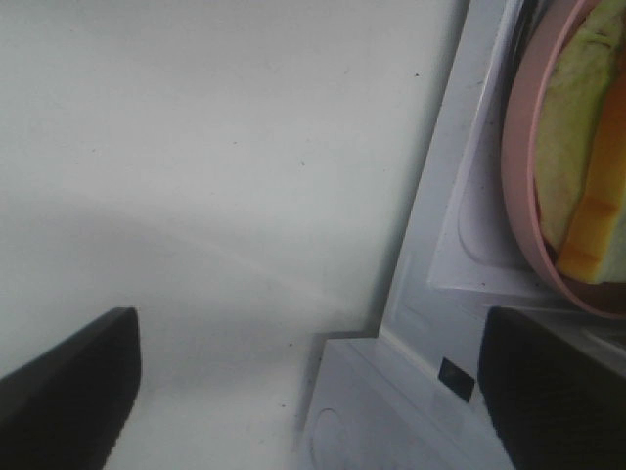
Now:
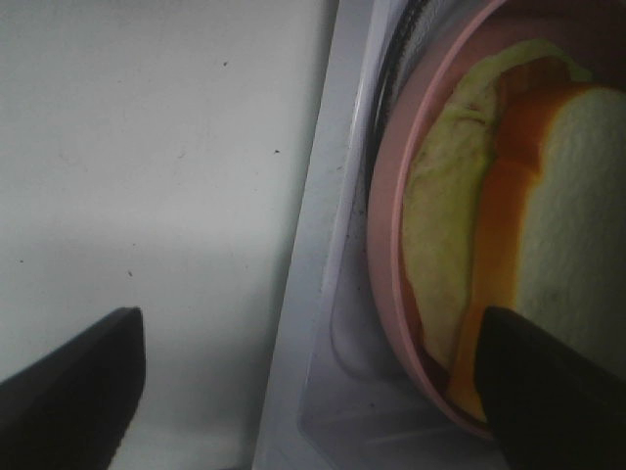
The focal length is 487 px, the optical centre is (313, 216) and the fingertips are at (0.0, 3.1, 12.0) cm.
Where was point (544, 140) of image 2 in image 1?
out of view
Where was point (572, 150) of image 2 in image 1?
out of view
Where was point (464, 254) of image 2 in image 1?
[581, 156]
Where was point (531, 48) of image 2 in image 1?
out of view
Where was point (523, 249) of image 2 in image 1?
out of view
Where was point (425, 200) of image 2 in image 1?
[554, 109]
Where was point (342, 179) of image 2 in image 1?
[481, 92]
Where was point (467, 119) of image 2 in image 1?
[595, 43]
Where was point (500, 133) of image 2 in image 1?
[623, 56]
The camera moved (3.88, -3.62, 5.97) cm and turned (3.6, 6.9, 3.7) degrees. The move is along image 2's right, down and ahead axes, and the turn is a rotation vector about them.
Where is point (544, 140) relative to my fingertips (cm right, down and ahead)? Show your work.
In image 1: out of view, so can't triangulate
Estimated depth: about 17.5 cm
Right of the camera = (x - centre x) * depth / focal length = (544 - 313) * 17.5 / 487 = 8.3 cm
Down from the camera = (y - centre y) * depth / focal length = (140 - 216) * 17.5 / 487 = -2.7 cm
From the fingertips = (right, down, depth) - fingertips = (8.3, -2.7, 17.5) - (0.0, 3.1, 12.0) = (8.3, -5.8, 5.5) cm
Between the fingers? no
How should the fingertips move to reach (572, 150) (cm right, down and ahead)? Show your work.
In image 1: out of view, so can't triangulate
Estimated depth: about 18.2 cm
Right of the camera = (x - centre x) * depth / focal length = (572 - 313) * 18.2 / 487 = 9.7 cm
Down from the camera = (y - centre y) * depth / focal length = (150 - 216) * 18.2 / 487 = -2.5 cm
From the fingertips = (right, down, depth) - fingertips = (9.7, -2.5, 18.2) - (0.0, 3.1, 12.0) = (9.7, -5.6, 6.2) cm
Between the fingers? no
